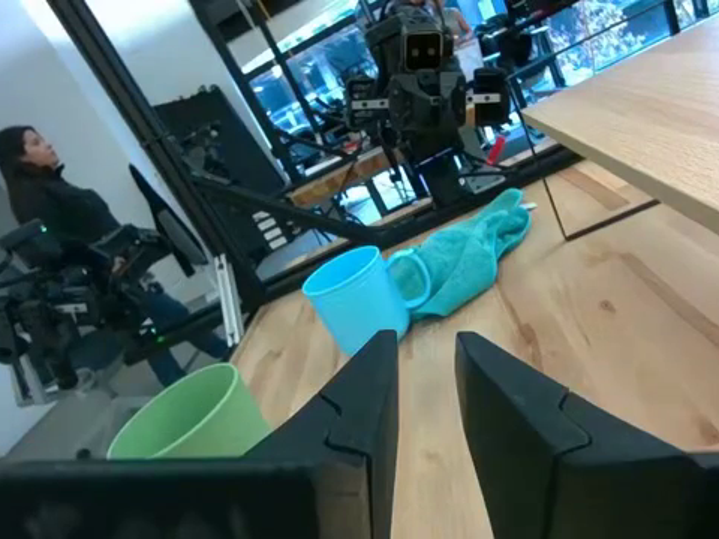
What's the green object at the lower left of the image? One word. Cup
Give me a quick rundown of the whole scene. A black two-finger gripper is over a light wooden table with a green cup, a blue mug and a teal cloth on it. Behind the table there's black framing and robot hardware in front of large windows. A person in dark clothing is seated on the left, and the whole view is tilted.
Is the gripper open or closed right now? The gripper is open, with a gap between its two fingers.
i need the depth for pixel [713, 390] Roughly 26.7 cm.
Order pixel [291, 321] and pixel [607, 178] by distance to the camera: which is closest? Pixel [607, 178].
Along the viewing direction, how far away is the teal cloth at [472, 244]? Roughly 53.9 cm.
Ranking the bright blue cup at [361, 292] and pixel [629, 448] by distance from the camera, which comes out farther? The bright blue cup at [361, 292].
